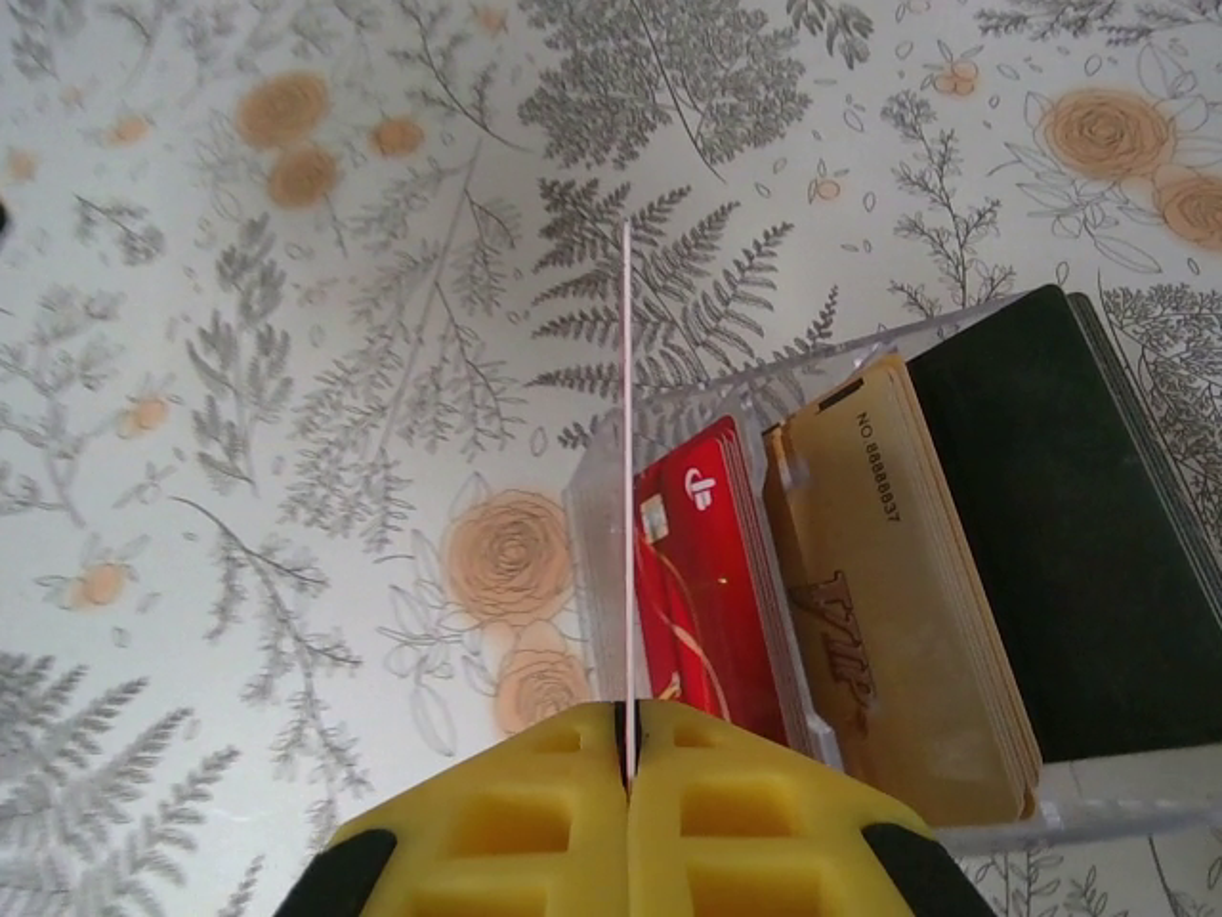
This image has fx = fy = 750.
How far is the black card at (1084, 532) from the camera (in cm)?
14.0
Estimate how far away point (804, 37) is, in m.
0.28
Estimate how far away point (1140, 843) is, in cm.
17.0
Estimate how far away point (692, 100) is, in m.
0.27
